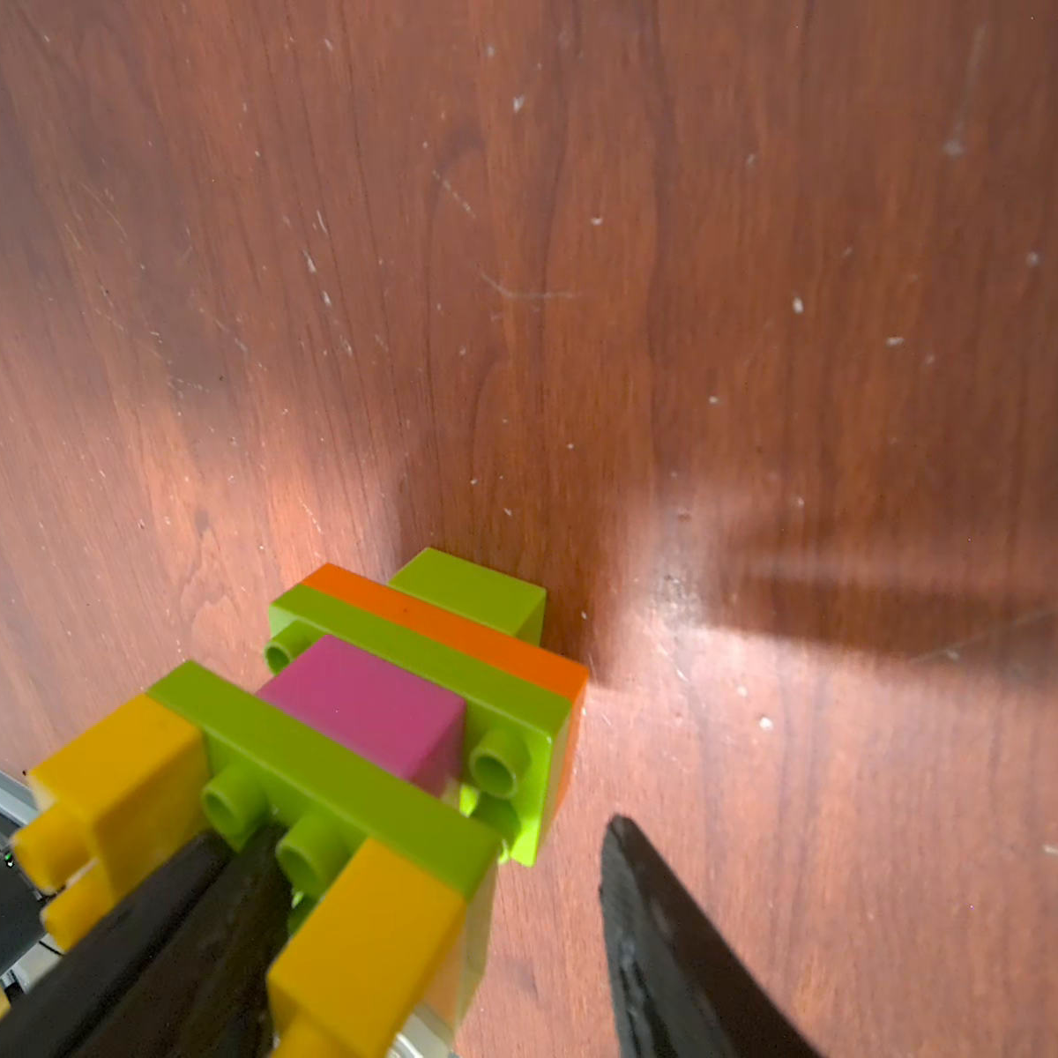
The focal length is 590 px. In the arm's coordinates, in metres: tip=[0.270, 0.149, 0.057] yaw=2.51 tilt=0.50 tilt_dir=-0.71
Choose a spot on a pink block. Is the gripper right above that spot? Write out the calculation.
Pink block: at (389, 714)
Where the gripper would land: (489, 798)
Offset right in the image: about -0.015 m
Offset up in the image: about 0.019 m
Image right, in the arm's axes = (cos(yaw), sin(yaw)) = (cos(2.51), sin(2.51)) = (-0.807, 0.590)
Image up, in the arm's axes = (-sin(yaw), cos(yaw)) = (-0.590, -0.807)
Move = offset right * image right + offset up * image up = -0.015 * (-0.807, 0.590) + 0.019 * (-0.590, -0.807) = (0.001, -0.024) m
New position = tip + move = (0.270, 0.149) + (0.001, -0.024) = (0.271, 0.125) m
Length of the move = sqrt(0.001^2 + (-0.024)^2) = 0.024 m
Lined up (within 0.02 m)? 0.024 >= 0.02, so no
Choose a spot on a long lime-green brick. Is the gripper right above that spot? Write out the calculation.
Long lime-green brick: at (313, 777)
Where the gripper would land: (489, 798)
Offset right in the image: about -0.016 m
Offset up in the image: about 0.020 m
Image right, in the arm's axes = (cos(yaw), sin(yaw)) = (cos(2.51), sin(2.51)) = (-0.807, 0.590)
Image up, in the arm's axes = (-sin(yaw), cos(yaw)) = (-0.590, -0.807)
Move = offset right * image right + offset up * image up = -0.016 * (-0.807, 0.590) + 0.020 * (-0.590, -0.807) = (0.001, -0.026) m
New position = tip + move = (0.270, 0.149) + (0.001, -0.026) = (0.271, 0.123) m
Length of the move = sqrt(0.001^2 + (-0.026)^2) = 0.026 m
Lined up (within 0.02 m)? 0.026 >= 0.02, so no
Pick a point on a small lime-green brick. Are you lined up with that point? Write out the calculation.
Small lime-green brick: at (448, 582)
Where the gripper would land: (489, 798)
Offset right in the image: about -0.026 m
Offset up in the image: about 0.019 m
Image right, in the arm's axes = (cos(yaw), sin(yaw)) = (cos(2.51), sin(2.51)) = (-0.807, 0.590)
Image up, in the arm's axes = (-sin(yaw), cos(yaw)) = (-0.590, -0.807)
Move = offset right * image right + offset up * image up = -0.026 * (-0.807, 0.590) + 0.019 * (-0.590, -0.807) = (0.010, -0.031) m
New position = tip + move = (0.270, 0.149) + (0.010, -0.031) = (0.280, 0.118) m
Length of the move = sqrt(0.010^2 + (-0.031)^2) = 0.033 m
Lined up (within 0.02 m)? 0.033 >= 0.02, so no
